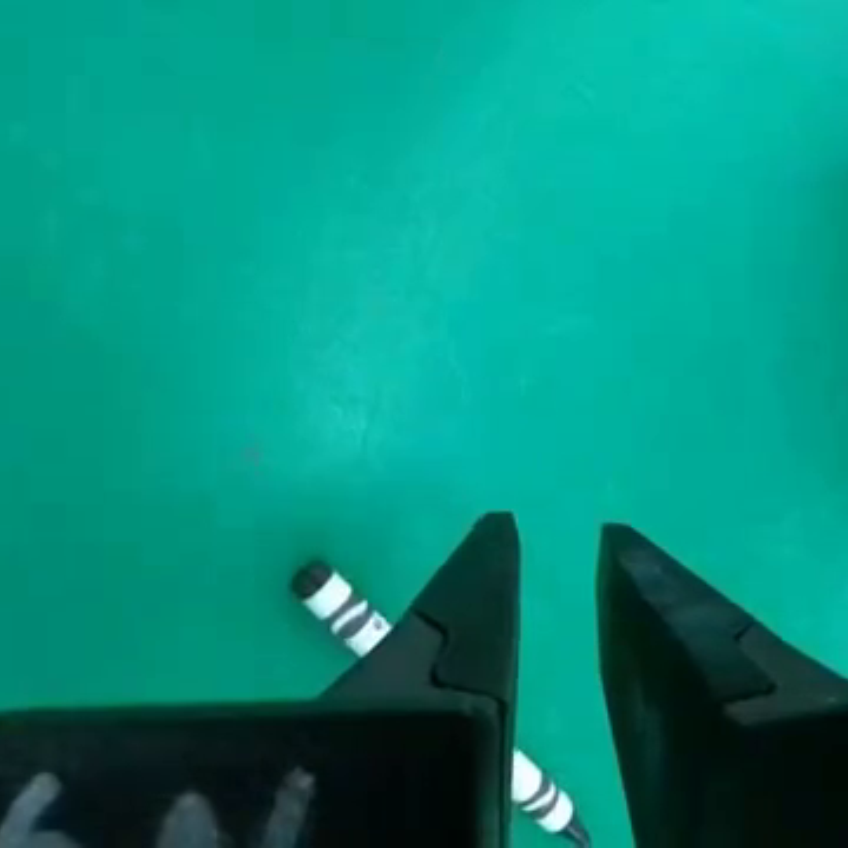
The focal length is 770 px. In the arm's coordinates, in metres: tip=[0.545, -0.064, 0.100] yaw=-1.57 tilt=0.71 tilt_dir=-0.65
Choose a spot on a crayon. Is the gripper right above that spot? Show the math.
Crayon: at (345, 615)
Going straight down, the gripper lands at: (356, 563)
Error right in the image ~ -0.004 m
Error up in the image ~ -0.012 m
Image right, in the arm's axes = (cos(yaw), sin(yaw)) = (cos(-1.57), sin(-1.57)) = (0.001, -1.000)
Image up, in the arm's axes = (-sin(yaw), cos(yaw)) = (1.000, 0.001)
Move = error right * image right + error up * image up = -0.004 * (0.001, -1.000) + (-0.012) * (1.000, 0.001) = (-0.012, 0.004) m
Target = tip + move = (0.545, -0.064) + (-0.012, 0.004) = (0.533, -0.060) m
Distance to move = sqrt((-0.012)**2 + 0.004**2) = 0.013 m
Lined up (within 0.02 m)? 0.013 < 0.02, so yes
